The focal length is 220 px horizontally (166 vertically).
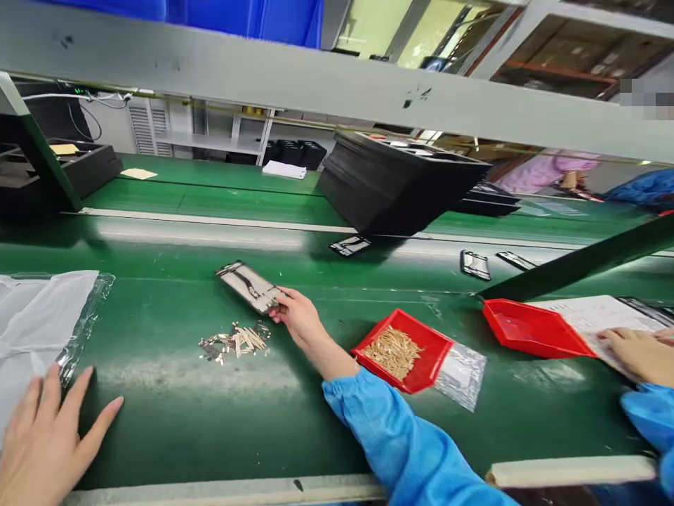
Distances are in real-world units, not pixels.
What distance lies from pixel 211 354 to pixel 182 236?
0.404 metres

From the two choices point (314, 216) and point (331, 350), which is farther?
point (314, 216)

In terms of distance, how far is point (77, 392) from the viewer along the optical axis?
0.604 ft

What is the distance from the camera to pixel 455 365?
0.569 m

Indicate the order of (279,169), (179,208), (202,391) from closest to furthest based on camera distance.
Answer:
(202,391)
(179,208)
(279,169)

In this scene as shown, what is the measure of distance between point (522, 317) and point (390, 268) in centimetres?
30.9

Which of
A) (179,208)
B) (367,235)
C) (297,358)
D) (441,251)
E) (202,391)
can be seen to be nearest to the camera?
(202,391)

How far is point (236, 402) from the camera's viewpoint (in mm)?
302

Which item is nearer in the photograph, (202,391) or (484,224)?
(202,391)

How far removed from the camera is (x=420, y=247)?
0.963 metres

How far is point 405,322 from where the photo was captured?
52.8cm

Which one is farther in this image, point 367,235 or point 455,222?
point 455,222

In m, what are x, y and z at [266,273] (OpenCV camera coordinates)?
(-0.171, 0.071, 0.538)

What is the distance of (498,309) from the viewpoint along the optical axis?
0.729 m

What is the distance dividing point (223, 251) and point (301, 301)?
29.5cm

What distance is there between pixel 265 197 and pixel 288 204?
103mm

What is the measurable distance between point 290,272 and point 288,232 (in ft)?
0.718

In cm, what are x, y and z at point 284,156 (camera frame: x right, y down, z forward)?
(-51.8, -132.4, 223.5)

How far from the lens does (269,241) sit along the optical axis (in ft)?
2.119

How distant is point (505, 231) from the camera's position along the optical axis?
1.418 m

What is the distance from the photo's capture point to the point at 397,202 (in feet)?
2.625

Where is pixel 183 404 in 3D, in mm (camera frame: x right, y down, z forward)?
(-212, 297, 263)

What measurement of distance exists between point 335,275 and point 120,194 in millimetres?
802
